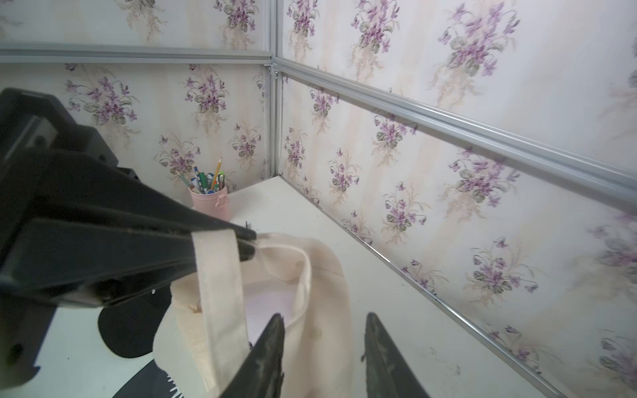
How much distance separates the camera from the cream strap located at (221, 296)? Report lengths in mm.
99 mm.

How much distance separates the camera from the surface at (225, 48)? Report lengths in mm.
622 mm.

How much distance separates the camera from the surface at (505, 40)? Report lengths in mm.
365 mm.

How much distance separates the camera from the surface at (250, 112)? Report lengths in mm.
768 mm.

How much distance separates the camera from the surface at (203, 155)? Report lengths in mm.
726 mm.

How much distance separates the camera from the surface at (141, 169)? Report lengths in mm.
624 mm.

